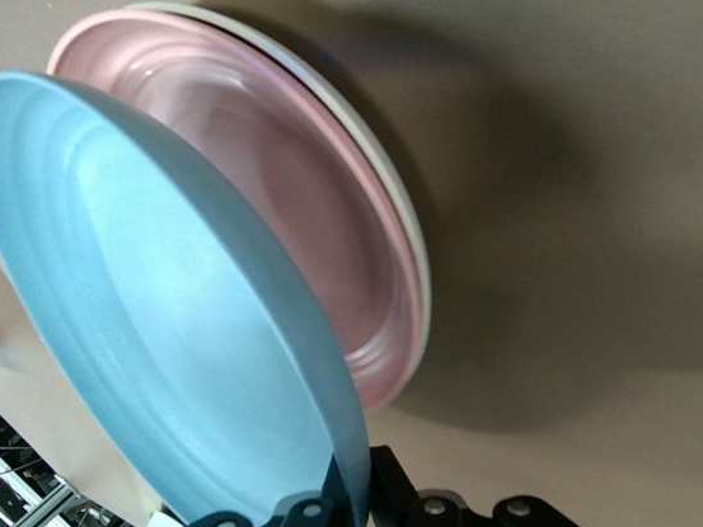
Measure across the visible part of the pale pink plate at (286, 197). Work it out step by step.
Actual span ~ 15.4 cm
Opposite edges: (124, 9), (429, 332)
Span in pixels = sqrt((429 - 124)**2 + (332 - 9)**2) = 444 px
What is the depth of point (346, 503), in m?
0.126
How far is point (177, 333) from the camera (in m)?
0.207
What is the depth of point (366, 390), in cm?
23.0
